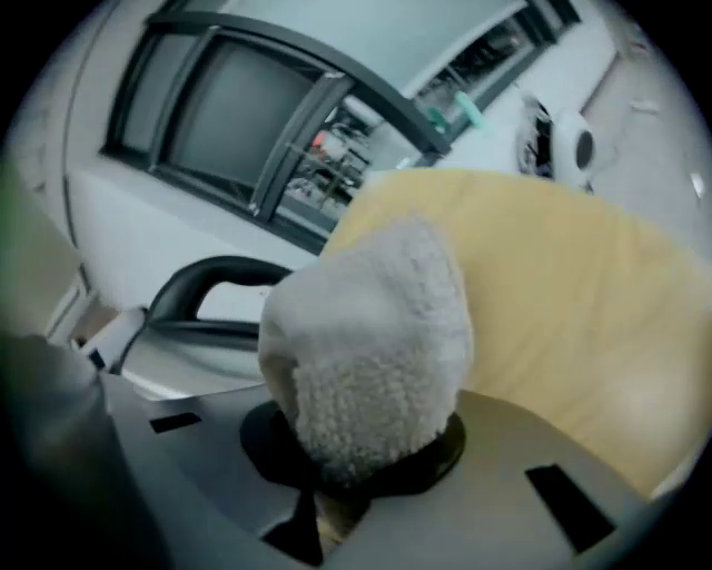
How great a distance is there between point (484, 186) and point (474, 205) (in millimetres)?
25

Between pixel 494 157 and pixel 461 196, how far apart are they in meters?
0.768

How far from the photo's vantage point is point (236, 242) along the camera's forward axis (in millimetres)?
726

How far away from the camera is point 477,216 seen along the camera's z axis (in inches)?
4.90

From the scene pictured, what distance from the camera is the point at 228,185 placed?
0.863m

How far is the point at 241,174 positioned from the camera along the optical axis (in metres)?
0.857

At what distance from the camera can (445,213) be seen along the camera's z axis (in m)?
0.158

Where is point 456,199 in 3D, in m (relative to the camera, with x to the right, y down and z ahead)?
(0.104, -0.091, 0.151)

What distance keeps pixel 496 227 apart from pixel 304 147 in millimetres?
929

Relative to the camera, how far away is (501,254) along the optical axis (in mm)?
100

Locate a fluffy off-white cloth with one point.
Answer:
(373, 335)

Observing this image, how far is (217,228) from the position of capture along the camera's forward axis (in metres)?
0.695

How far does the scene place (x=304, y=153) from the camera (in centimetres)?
69.3

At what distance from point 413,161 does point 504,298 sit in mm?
1212

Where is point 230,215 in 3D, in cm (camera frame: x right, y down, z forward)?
(-74.9, -42.0, 81.9)

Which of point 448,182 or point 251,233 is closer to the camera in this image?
point 448,182
